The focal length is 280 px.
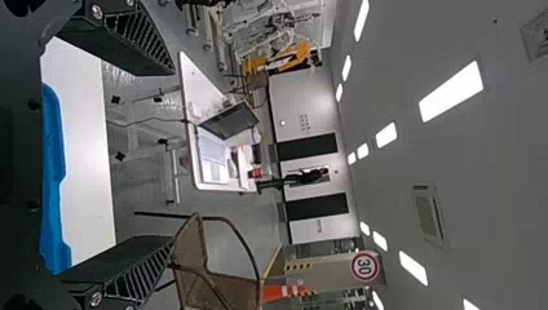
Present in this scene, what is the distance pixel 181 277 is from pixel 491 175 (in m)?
2.681

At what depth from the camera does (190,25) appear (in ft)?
11.119

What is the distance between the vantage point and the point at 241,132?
4.998 ft

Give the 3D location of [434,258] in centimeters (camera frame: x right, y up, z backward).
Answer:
(225.6, -152.1, -401.6)

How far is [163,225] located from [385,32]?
430.3 centimetres

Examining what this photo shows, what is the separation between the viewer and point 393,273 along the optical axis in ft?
20.933

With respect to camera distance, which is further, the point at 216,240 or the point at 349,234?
the point at 349,234

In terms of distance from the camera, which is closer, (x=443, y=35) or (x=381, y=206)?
(x=443, y=35)

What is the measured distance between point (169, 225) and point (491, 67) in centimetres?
289.3

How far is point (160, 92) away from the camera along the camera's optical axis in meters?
1.262

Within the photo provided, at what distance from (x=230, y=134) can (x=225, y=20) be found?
4.146m

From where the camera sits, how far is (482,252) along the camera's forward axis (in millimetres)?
2838

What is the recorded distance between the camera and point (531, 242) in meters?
2.175

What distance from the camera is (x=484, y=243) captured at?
278.0 centimetres

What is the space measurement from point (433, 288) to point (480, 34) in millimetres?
3647

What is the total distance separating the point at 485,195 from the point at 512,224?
350 mm

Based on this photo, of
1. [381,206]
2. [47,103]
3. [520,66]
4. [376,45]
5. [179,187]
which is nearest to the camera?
[47,103]

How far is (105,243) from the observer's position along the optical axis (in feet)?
1.639

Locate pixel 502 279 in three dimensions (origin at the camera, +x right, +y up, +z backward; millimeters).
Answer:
(2085, -1176, -2595)

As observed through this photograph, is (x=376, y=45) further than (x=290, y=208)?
No

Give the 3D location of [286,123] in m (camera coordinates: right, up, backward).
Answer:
(0.254, 0.982, -9.077)

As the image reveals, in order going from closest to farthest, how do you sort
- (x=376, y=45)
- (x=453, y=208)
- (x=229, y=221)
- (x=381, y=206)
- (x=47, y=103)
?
1. (x=47, y=103)
2. (x=229, y=221)
3. (x=453, y=208)
4. (x=376, y=45)
5. (x=381, y=206)

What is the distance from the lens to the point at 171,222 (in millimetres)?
2246
